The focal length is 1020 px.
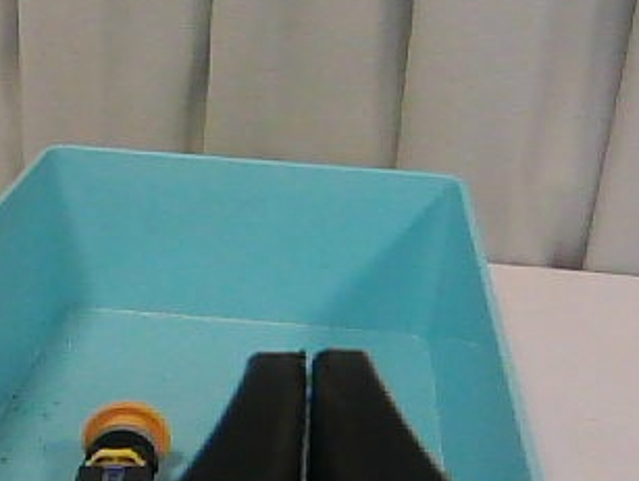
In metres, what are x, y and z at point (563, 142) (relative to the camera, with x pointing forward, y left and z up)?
(0.669, -0.159, 0.064)

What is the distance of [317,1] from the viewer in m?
0.623

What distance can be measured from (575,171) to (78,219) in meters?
0.324

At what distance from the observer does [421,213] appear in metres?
0.572

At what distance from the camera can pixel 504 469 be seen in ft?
1.213

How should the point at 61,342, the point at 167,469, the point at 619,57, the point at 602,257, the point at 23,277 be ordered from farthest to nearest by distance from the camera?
the point at 602,257 > the point at 619,57 > the point at 61,342 > the point at 23,277 > the point at 167,469

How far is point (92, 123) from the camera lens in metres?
0.673

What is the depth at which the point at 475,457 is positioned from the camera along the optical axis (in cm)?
42.5

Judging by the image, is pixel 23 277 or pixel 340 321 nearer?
pixel 23 277

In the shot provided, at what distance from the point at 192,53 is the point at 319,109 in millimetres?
89

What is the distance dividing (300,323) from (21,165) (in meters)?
0.240

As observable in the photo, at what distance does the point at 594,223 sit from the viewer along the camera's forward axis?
0.690 meters

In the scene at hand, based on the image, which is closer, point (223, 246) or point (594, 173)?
point (223, 246)

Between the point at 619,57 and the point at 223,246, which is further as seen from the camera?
the point at 619,57

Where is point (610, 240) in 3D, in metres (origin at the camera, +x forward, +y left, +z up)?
(0.693, -0.195, 0.000)

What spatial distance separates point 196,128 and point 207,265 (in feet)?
0.401

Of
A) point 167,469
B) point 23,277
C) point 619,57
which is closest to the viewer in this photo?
point 167,469

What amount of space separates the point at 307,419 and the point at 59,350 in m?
0.486

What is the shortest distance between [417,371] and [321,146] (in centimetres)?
17.4

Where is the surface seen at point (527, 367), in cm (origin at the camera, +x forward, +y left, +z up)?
(58.9, -11.8, -7.2)

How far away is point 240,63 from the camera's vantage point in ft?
2.099

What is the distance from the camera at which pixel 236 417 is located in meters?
0.096

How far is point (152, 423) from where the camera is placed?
0.455 metres
